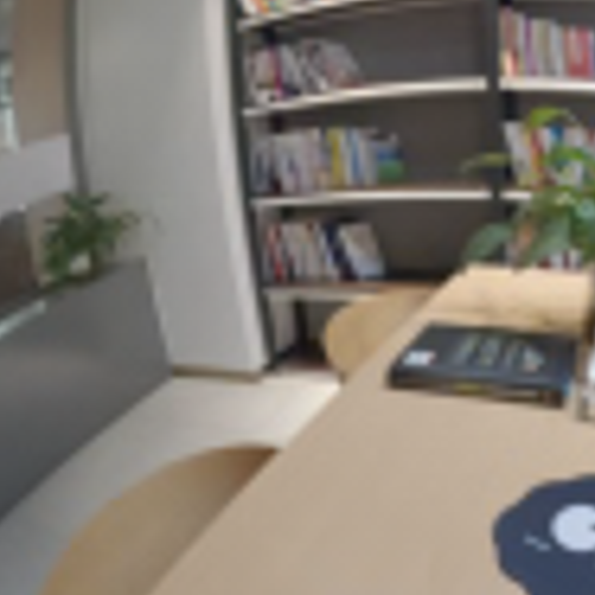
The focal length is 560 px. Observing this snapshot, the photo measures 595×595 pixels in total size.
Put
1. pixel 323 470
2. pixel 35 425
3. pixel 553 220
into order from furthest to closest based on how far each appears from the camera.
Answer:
pixel 35 425
pixel 553 220
pixel 323 470

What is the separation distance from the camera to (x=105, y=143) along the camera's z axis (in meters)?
2.81

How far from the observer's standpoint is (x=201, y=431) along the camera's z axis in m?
2.38

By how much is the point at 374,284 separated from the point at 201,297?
863 mm

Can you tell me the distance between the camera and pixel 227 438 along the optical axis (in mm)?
2283

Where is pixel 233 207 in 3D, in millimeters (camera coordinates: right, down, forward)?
(-299, -413, 2519)

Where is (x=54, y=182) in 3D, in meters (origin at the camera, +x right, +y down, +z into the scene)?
(-1.378, -0.715, 2.876)

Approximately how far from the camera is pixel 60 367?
2398 millimetres

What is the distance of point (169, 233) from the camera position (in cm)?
272.4

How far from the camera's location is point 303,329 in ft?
9.84

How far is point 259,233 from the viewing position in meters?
2.66

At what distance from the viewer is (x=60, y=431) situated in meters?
2.38

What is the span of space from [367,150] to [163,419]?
4.933 ft

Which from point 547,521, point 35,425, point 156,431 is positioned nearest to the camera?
point 547,521

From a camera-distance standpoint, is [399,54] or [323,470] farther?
[399,54]

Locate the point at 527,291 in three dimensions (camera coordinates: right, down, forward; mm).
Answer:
(465, -27, 1087)

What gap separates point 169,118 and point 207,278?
2.655 feet

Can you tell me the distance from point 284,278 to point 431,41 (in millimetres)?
1285

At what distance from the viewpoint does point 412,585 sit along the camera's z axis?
0.42 meters

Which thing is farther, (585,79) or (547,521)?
(585,79)

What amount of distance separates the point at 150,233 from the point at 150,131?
0.52 m

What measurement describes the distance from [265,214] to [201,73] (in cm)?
76.8
